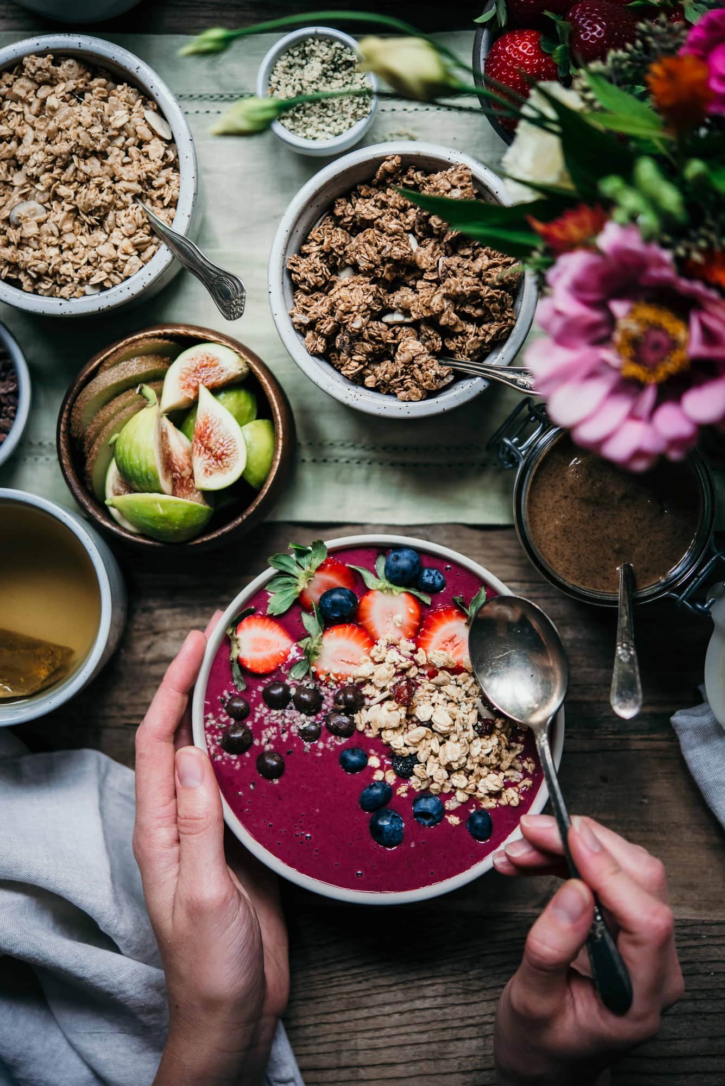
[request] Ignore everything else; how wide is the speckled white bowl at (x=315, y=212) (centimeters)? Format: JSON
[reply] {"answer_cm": 12.2}
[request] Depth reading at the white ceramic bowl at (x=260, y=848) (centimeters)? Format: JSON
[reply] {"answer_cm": 52.4}
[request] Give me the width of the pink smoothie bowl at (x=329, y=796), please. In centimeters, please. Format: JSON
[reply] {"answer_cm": 16.0}
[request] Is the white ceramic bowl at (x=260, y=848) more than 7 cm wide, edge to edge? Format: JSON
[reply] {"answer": true}
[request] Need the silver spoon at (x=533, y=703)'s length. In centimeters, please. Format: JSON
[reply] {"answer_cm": 19.2}
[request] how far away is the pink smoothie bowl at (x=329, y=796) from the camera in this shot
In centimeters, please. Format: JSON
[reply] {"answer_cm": 52.9}
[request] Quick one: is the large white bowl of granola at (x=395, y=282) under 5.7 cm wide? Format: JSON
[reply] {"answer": false}
